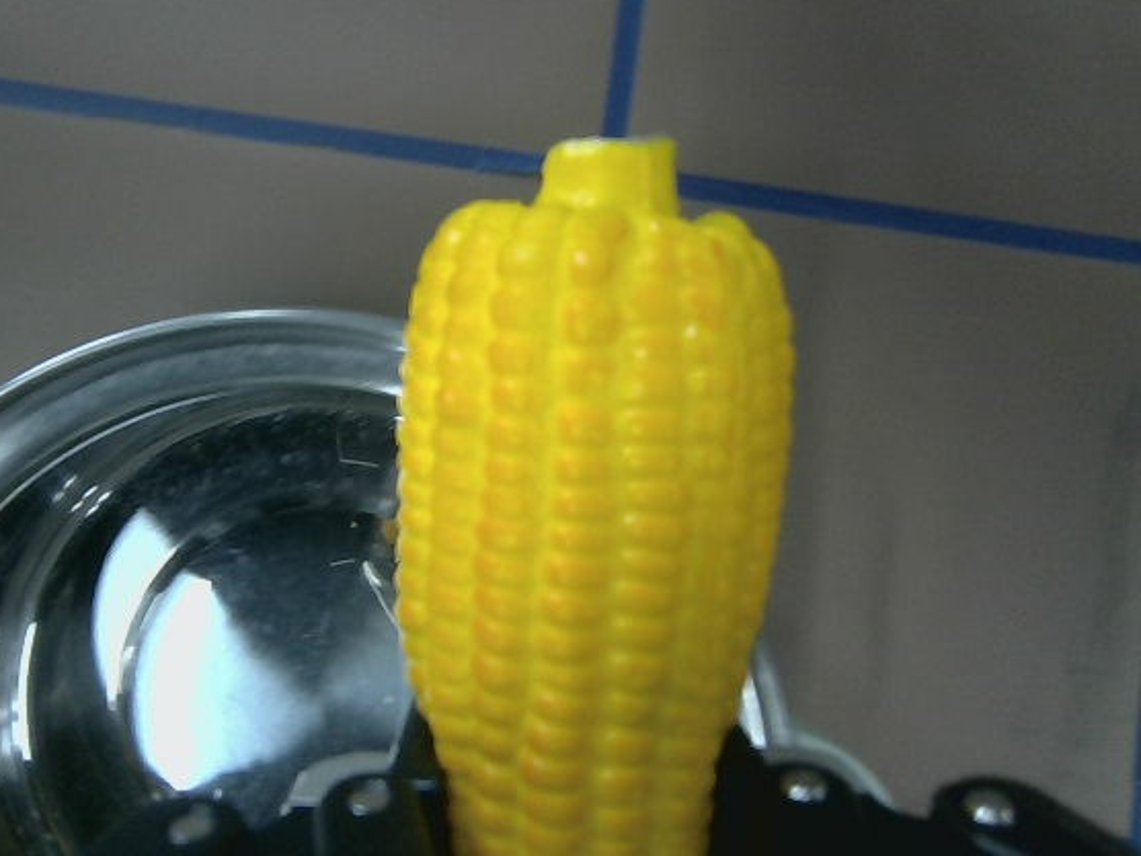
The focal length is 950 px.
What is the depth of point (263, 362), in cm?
23.6
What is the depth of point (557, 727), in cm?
12.0
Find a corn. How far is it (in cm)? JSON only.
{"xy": [598, 528], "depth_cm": 11.7}
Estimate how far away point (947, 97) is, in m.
0.374
